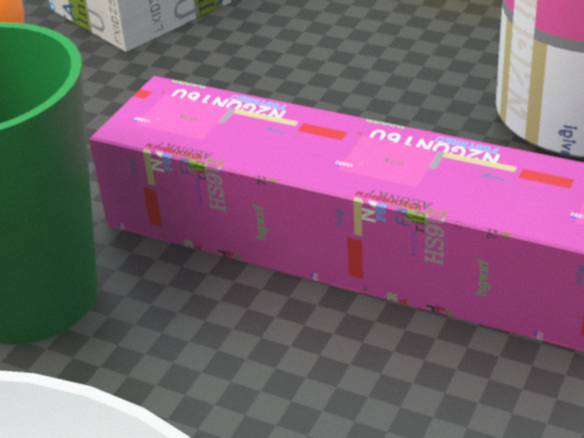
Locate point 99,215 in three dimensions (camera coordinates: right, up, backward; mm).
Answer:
(-73, 1, -420)

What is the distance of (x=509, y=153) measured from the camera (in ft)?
1.202

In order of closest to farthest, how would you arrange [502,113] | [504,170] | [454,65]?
1. [504,170]
2. [502,113]
3. [454,65]

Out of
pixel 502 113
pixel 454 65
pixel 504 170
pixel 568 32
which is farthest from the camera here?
pixel 454 65

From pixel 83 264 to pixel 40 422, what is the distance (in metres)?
0.089

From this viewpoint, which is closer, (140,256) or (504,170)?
(504,170)

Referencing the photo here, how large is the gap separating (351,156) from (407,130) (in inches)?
0.94

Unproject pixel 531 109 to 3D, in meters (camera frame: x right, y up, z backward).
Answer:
(0.092, 0.042, -0.424)

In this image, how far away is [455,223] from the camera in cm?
34.1

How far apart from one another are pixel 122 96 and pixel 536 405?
0.786 feet

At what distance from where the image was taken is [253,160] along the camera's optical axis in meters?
0.372

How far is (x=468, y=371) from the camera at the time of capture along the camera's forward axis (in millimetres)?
346

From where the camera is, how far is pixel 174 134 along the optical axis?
387 mm

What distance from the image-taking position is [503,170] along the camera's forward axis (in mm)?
360

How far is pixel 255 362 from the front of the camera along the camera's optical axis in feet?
1.164

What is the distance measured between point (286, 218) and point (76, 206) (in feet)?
0.230

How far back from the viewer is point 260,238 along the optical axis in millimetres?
382

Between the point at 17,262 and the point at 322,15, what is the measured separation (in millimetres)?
244

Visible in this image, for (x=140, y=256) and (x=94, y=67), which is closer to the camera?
(x=140, y=256)

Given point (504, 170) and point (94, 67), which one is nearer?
point (504, 170)

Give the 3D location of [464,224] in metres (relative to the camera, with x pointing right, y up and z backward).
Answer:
(0.053, -0.002, -0.340)

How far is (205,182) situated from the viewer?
1.238ft

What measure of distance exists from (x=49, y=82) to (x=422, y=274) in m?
0.136
